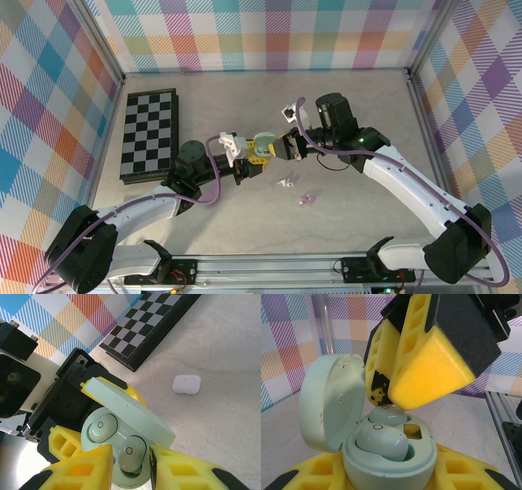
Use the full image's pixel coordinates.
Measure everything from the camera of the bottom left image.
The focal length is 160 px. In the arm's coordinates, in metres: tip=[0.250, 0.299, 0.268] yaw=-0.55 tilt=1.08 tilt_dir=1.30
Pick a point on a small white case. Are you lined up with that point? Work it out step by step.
Small white case: pixel (186, 384)
Going straight down, the gripper lands at: (131, 453)
Gap right in the image ≈ 0.021 m
Gap up in the image ≈ 0.183 m
Image right, in the arm's axes = (cos(yaw), sin(yaw)) = (cos(-0.55), sin(-0.55)) = (0.853, -0.523)
Image up, in the arm's axes = (-sin(yaw), cos(yaw)) = (0.523, 0.853)
Move = gap right × image right + gap up × image up = 0.021 × (0.853, -0.523) + 0.183 × (0.523, 0.853) = (0.114, 0.145) m
New position = tip + move = (0.250, 0.299) + (0.114, 0.145) = (0.364, 0.444) m
Distance to move = √(0.114² + 0.145²) = 0.184 m
Lined up (within 0.02 m)? 0.184 ≥ 0.02, so no
